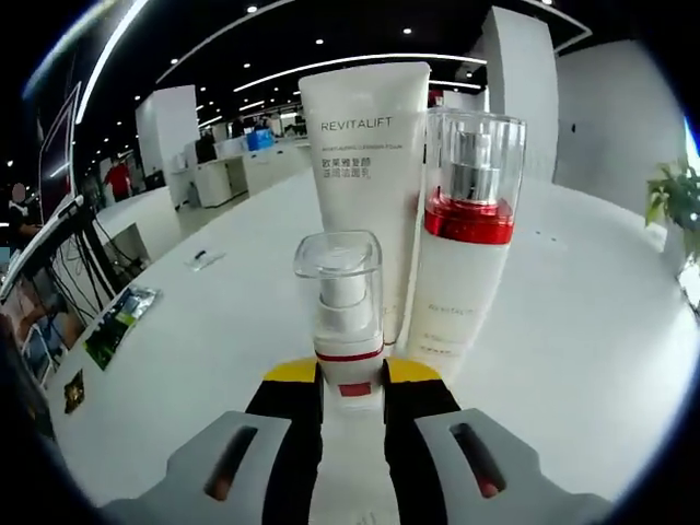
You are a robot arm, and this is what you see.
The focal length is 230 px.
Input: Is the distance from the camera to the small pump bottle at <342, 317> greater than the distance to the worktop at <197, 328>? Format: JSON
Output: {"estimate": false}
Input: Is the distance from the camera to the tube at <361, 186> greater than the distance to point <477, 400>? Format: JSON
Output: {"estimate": false}
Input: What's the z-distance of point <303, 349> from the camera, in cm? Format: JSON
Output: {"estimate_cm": 18.3}
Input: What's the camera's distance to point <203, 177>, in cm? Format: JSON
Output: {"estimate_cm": 281.6}
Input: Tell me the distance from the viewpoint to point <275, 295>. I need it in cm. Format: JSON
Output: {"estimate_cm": 24.4}
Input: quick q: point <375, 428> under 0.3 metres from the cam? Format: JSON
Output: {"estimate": true}
